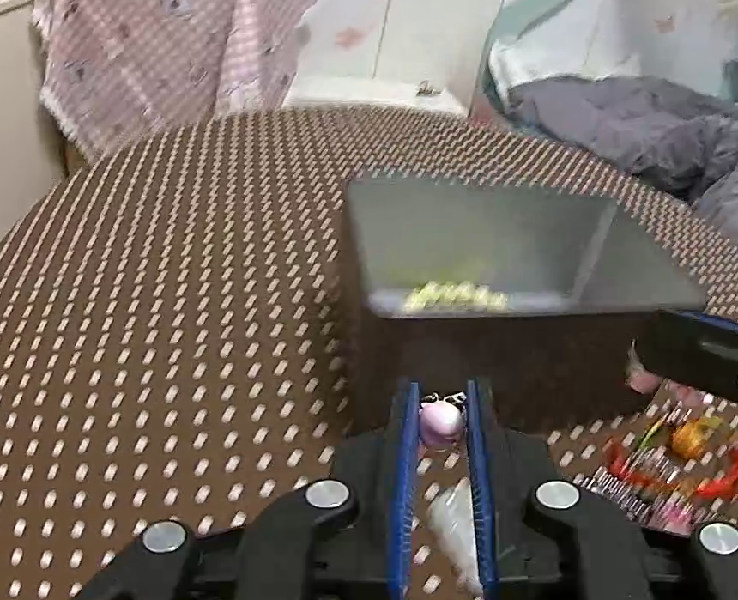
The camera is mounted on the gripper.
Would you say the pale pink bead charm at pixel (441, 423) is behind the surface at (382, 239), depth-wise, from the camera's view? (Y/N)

N

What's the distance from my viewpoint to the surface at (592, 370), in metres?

~0.193m

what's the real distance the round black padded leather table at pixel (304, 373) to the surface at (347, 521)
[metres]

not in frame

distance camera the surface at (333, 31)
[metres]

~1.623m

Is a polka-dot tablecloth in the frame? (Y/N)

Y

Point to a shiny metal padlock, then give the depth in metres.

not visible

